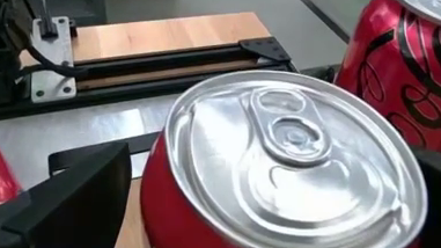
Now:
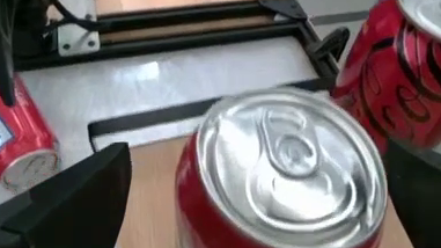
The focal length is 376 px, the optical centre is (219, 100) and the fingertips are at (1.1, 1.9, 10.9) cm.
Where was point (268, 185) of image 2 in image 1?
[264, 179]
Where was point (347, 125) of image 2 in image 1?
[357, 108]
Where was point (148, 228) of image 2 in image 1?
out of view
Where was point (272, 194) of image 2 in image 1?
[270, 189]
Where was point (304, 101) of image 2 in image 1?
[302, 85]
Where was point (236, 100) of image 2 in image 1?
[216, 85]
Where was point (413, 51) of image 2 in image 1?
[417, 42]
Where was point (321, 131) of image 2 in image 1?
[325, 115]
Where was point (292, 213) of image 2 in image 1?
[300, 213]
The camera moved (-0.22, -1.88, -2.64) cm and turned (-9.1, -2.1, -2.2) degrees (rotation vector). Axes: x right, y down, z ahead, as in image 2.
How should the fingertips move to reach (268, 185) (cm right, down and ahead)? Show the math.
Same point in image 1: (264, 179)
Lens distortion: small
Corrected for the turn = (264, 179) rotated by (9.1, 2.1, 2.2) degrees = (275, 120)
Shift in y = 120 - 185 = -65 px
Pixels from centre = 120 - 100 = 20 px
Depth = (focal length · move down - pixels from centre · move ahead) / shift = (376 · (-1.88) - 20 · (-2.64)) / (-65) = (-706.88 - (-52.8)) / (-65) = -654.08 / (-65) = 10.1 cm
Right of the camera = (x - centre x) · depth / focal length = (268 - 219) · 10.1 / 376 = 1.3 cm
Down from the camera = (y - centre y) · depth / focal length = (185 - 100) · 10.1 / 376 = 2.3 cm
Offset = (right, down, depth) - fingertips = (1.3, 2.3, 10.1) - (1.1, 1.9, 10.9) = (0.2, 0.4, -0.8) cm
Would the fingertips close on that exact spot? yes
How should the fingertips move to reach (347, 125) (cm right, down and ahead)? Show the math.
Same point in image 1: (357, 108)
Lens distortion: small
Corrected for the turn = (357, 108) rotated by (9.1, 2.1, 2.2) degrees = (375, 53)
Shift in y = 53 - 125 = -72 px
Pixels from centre = 53 - 100 = -47 px
Depth = (focal length · move down - pixels from centre · move ahead) / shift = (376 · (-1.88) - (-47) · (-2.64)) / (-72) = (-706.88 - 124.08) / (-72) = -830.96 / (-72) = 11.5 cm
Right of the camera = (x - centre x) · depth / focal length = (347 - 219) · 11.5 / 376 = 3.9 cm
Down from the camera = (y - centre y) · depth / focal length = (125 - 100) · 11.5 / 376 = 0.8 cm
Offset = (right, down, depth) - fingertips = (3.9, 0.8, 11.5) - (1.1, 1.9, 10.9) = (2.8, -1.1, 0.6) cm
Would the fingertips close on that exact spot? maybe
